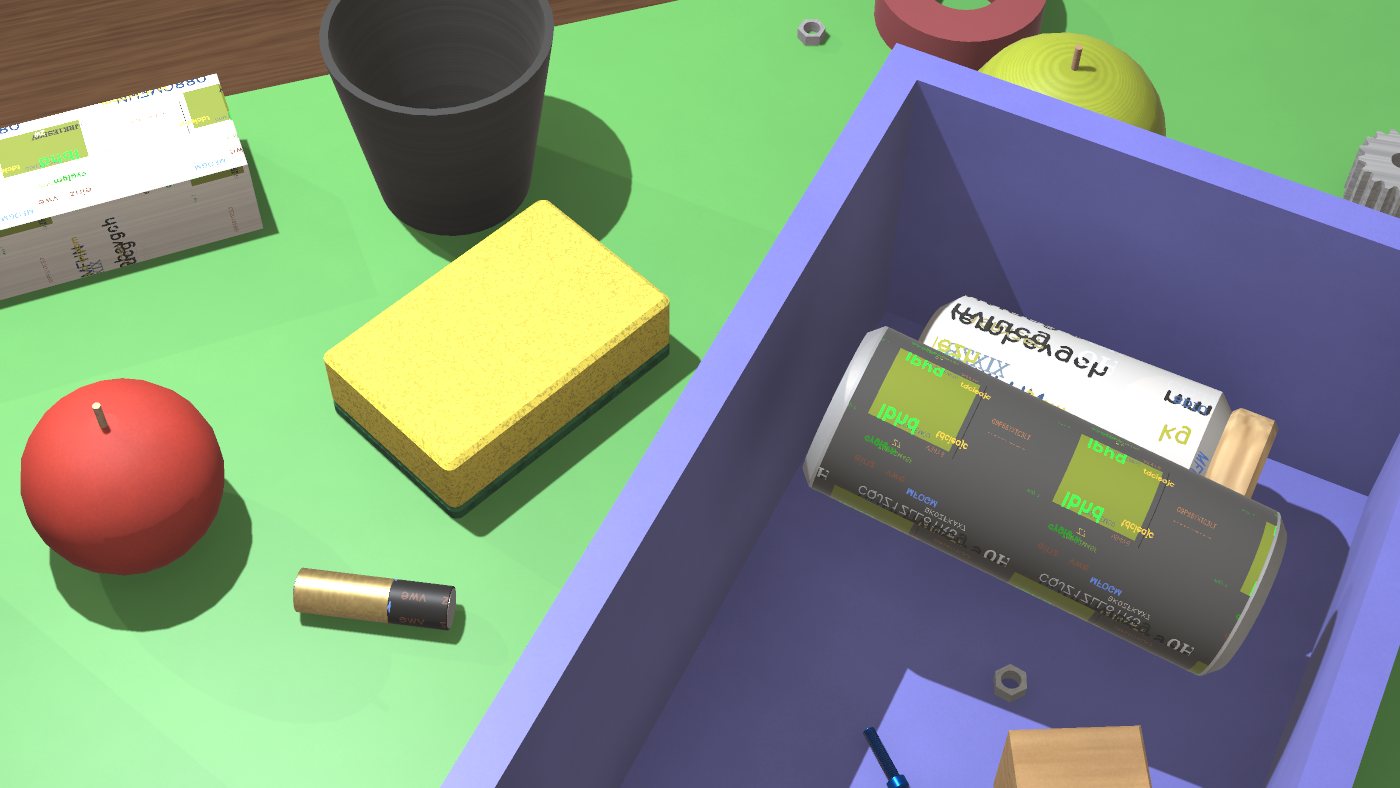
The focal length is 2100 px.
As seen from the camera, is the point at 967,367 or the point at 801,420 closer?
the point at 967,367

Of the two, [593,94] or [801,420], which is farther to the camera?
[593,94]

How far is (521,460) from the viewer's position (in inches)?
27.77

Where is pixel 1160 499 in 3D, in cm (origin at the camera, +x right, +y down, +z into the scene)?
(13.0, 3.0, 59.2)

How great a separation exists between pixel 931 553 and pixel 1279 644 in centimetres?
11.4

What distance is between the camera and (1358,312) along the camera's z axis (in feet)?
2.104

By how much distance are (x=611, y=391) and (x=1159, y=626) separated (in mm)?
216

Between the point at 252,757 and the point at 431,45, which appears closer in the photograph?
the point at 252,757

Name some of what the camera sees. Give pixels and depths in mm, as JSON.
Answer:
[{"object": "battery", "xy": [374, 599], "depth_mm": 665}]

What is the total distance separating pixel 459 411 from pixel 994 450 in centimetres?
18.6

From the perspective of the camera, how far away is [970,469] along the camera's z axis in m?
0.594

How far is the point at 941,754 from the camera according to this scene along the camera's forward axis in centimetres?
64.7

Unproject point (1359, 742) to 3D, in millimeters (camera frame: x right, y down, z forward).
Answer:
(164, 87, 521)

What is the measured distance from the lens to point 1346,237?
0.620 m

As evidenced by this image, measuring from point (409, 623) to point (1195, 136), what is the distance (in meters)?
0.357

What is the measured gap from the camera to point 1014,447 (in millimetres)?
594

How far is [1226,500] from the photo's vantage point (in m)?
0.598

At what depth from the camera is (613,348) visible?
704mm
